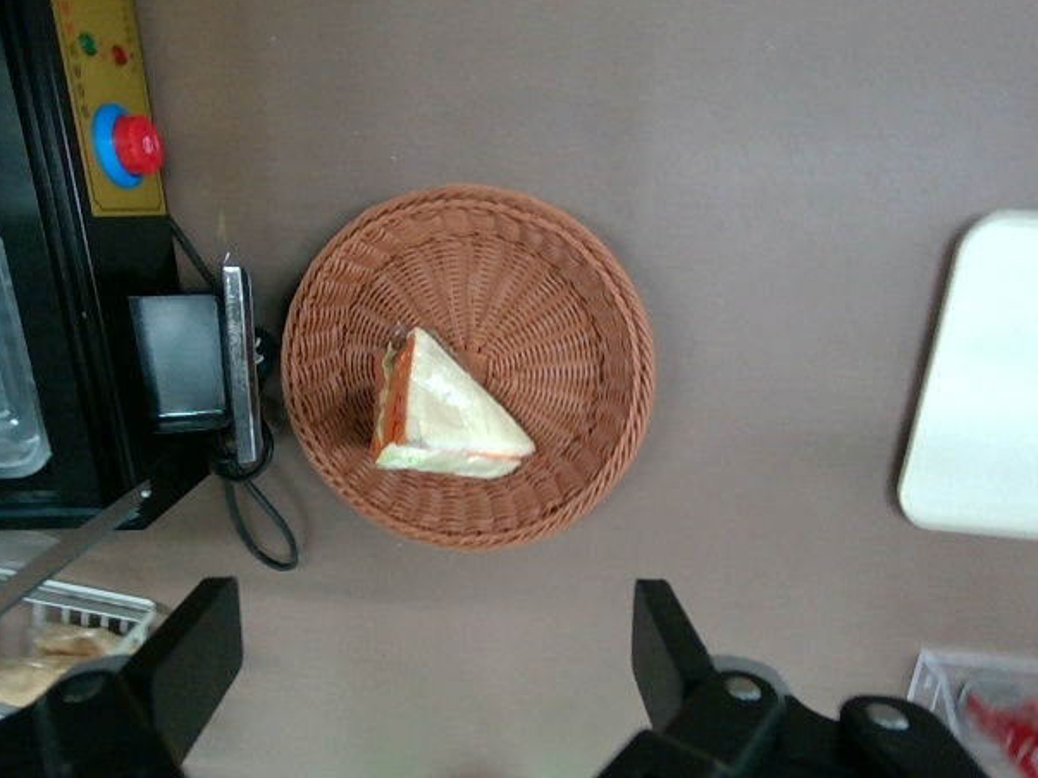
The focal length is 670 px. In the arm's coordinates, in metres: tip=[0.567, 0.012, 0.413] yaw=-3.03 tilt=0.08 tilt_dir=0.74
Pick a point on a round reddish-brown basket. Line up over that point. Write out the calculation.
Round reddish-brown basket: pixel (555, 298)
Going straight down, the gripper lands at: (506, 335)
Gap right in the picture ≈ 0.040 m
Gap up in the picture ≈ 0.030 m
Picture right, in the arm's axes = (cos(yaw), sin(yaw)) = (cos(-3.03), sin(-3.03)) = (-0.994, -0.111)
Picture up, in the arm's axes = (-sin(yaw), cos(yaw)) = (0.111, -0.994)
Move = gap right × picture right + gap up × picture up = 0.040 × (-0.994, -0.111) + 0.030 × (0.111, -0.994) = (-0.036, -0.034) m
Goal = tip + move = (0.567, 0.012) + (-0.036, -0.034) = (0.531, -0.022) m
Length of the move = √((-0.036)² + (-0.034)²) = 0.050 m
Lined up to begin with (within 0.02 m)? 0.050 ≥ 0.02, so no
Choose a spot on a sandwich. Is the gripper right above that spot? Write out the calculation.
Sandwich: pixel (439, 413)
Going straight down, the gripper lands at: (506, 335)
Gap right in the picture ≈ -0.045 m
Gap up in the picture ≈ -0.045 m
Picture right, in the arm's axes = (cos(yaw), sin(yaw)) = (cos(-3.03), sin(-3.03)) = (-0.994, -0.111)
Picture up, in the arm's axes = (-sin(yaw), cos(yaw)) = (0.111, -0.994)
Move = gap right × picture right + gap up × picture up = -0.045 × (-0.994, -0.111) + (-0.045) × (0.111, -0.994) = (0.040, 0.050) m
Goal = tip + move = (0.567, 0.012) + (0.040, 0.050) = (0.607, 0.062) m
Length of the move = √(0.040² + 0.050²) = 0.064 m
Lined up (within 0.02 m)? 0.064 ≥ 0.02, so no
